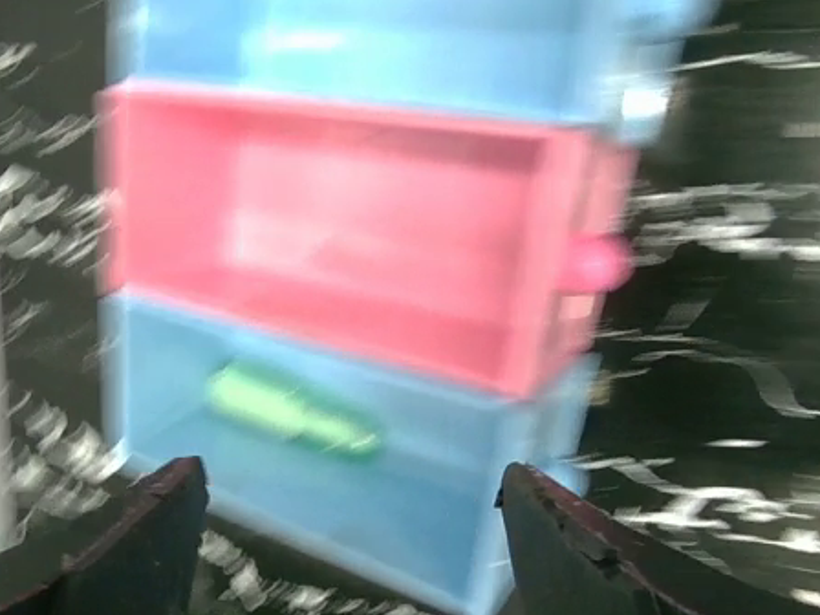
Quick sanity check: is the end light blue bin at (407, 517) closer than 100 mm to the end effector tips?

nope

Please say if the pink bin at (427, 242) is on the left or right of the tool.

right

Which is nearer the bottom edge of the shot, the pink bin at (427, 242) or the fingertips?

the fingertips

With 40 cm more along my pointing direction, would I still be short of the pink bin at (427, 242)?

nope

